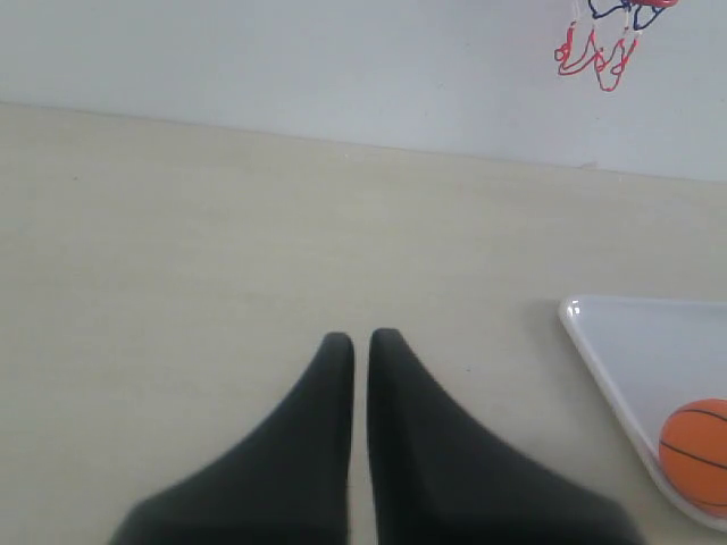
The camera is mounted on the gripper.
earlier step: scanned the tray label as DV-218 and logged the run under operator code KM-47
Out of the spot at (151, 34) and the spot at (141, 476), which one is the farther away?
spot at (151, 34)
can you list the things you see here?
table, small basketball, white tray, red and blue net, gripper fingers
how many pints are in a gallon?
8 pints
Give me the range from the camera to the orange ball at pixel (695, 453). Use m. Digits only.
0.304
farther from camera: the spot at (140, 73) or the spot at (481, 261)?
spot at (140, 73)
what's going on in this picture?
a dark gripper is over a mostly empty light wooden surface, with a toy basketball in a white tray on the right and part of a red and blue net at the top.
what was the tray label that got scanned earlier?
DV-218
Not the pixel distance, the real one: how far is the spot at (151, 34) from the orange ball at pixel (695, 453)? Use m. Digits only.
0.616
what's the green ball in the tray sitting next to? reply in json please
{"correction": "the ball in the tray is orange, not green", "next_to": "the side of the white tray"}
